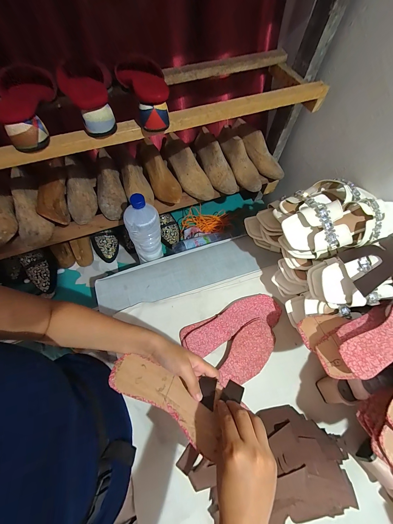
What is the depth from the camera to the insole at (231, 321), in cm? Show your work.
Edge pixels: (181, 345), (280, 305)
True span across the view ~ 25.3 cm
Span in the image = sqrt((280 - 181)**2 + (345 - 305)**2) = 107 px
Focal length ~ 220 px
Distance from the camera = focal length * true span / span in the image = 220 * 25.3 / 107 = 52.0 cm
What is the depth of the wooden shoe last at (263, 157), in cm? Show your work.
Edge pixels: (250, 129), (279, 180)
True span across the view ~ 18.3 cm
Span in the image = sqrt((279 - 250)**2 + (180 - 129)**2) = 59 px
Distance from the camera = focal length * true span / span in the image = 220 * 18.3 / 59 = 68.2 cm
